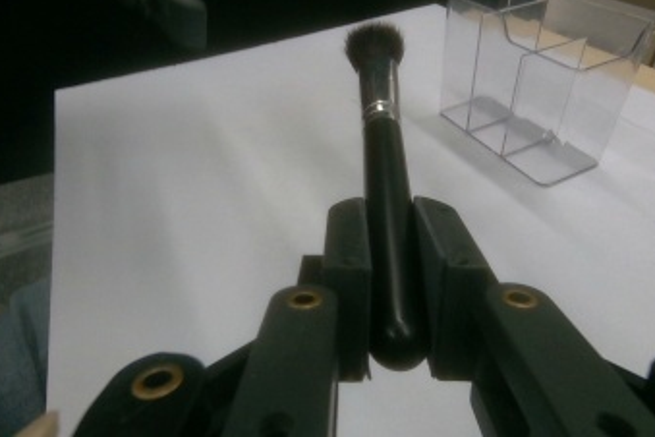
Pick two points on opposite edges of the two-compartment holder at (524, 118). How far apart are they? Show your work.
Real span ≈ 12.8 cm
Edge pixels: (445, 58), (618, 108)
Span in pixels = √((618 − 445)² + (108 − 58)²) = 180 px
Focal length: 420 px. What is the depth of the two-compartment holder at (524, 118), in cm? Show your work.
Distance from the camera = focal length × real span / span in pixels = 420 × 12.8 / 180 = 29.9 cm
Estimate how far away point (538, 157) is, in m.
0.29
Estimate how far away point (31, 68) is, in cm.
107.1
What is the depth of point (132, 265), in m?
0.26
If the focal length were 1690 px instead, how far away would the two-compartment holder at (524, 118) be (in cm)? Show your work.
Distance from the camera = focal length × real span / span in pixels = 1690 × 12.8 / 180 = 120.2 cm
